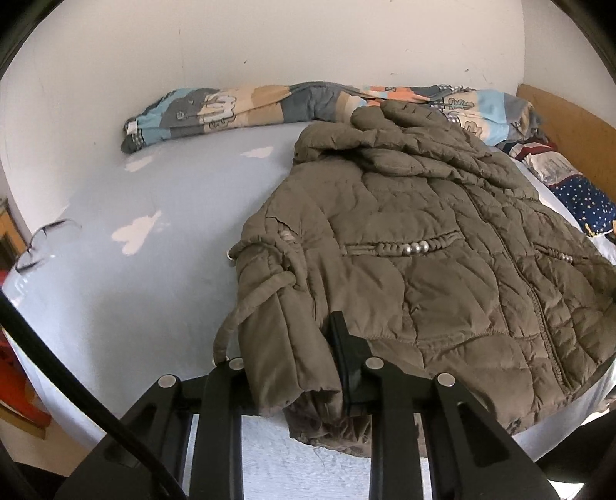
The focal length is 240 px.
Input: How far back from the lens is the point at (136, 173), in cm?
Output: 46.2 cm from the camera.
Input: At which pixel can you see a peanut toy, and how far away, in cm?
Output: I'd need a view that shows the peanut toy, and this one doesn't.
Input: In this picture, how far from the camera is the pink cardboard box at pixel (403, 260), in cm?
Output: I don't see a pink cardboard box.
